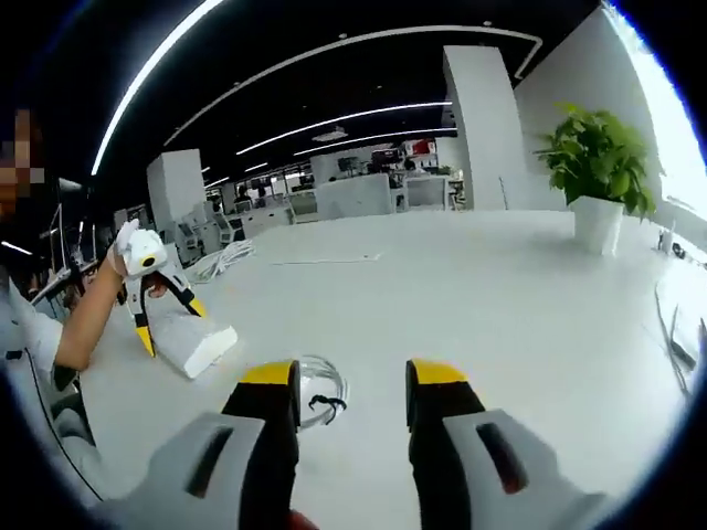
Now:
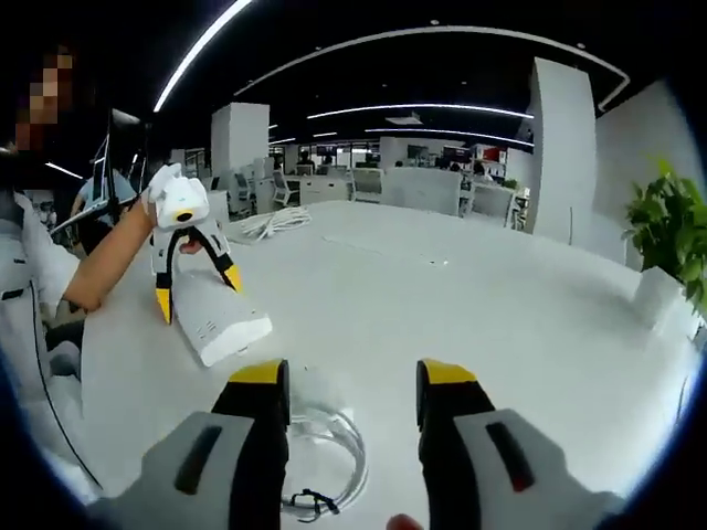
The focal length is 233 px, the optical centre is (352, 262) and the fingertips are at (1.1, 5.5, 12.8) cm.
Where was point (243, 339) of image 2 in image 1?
[216, 350]
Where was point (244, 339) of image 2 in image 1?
[217, 349]
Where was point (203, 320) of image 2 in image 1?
[180, 343]
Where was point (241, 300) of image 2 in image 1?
[207, 322]
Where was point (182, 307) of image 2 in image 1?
[161, 338]
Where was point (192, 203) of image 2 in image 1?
[153, 249]
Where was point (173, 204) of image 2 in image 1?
[139, 252]
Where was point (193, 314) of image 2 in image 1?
[171, 340]
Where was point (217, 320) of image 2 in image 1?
[191, 340]
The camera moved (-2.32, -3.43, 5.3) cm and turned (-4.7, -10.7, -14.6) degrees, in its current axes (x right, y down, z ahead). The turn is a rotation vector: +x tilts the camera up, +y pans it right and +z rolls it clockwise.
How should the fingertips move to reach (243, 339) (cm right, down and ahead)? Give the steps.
In image 1: (216, 350)
Lens distortion: large, but it mostly cancels out here
Without the rotation = (216, 350) rotated by (4.7, 10.7, 14.6) degrees = (258, 295)
Disparity in y = 295 − 339 = -44 px
Pixels from centre = 295 − 262 = 33 px
Depth = (focal length × move down − pixels from centre × move ahead) / disparity = (233 × (-3.43) − 33 × 5.3) / (-44) = (-799.19 − 174.9) / (-44) = -974.09 / (-44) = 22.1 cm
Right of the camera ≈ -11.7 cm
Down from the camera ≈ 8.3 cm
From the fingertips = (right, down, depth) − fingertips = (-11.7, 8.3, 22.1) − (1.1, 5.5, 12.8) = (-12.8, 2.8, 9.3) cm
If I closed now, would that point be between the fingertips? no
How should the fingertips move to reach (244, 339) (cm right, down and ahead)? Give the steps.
In image 1: (217, 349)
Lens distortion: large, but it mostly cancels out here
Without the rotation = (217, 349) rotated by (4.7, 10.7, 14.6) degrees = (259, 294)
Disparity in y = 294 − 339 = -45 px
Pixels from centre = 294 − 262 = 32 px
Depth = (focal length × move down − pixels from centre × move ahead) / disparity = (233 × (-3.43) − 32 × 5.3) / (-45) = (-799.19 − 169.6) / (-45) = -968.79 / (-45) = 21.5 cm
Right of the camera ≈ -11.3 cm
Down from the camera ≈ 8.1 cm
From the fingertips = (right, down, depth) − fingertips = (-11.3, 8.1, 21.5) − (1.1, 5.5, 12.8) = (-12.4, 2.6, 8.7) cm
If I closed now, would that point be between the fingertips? no
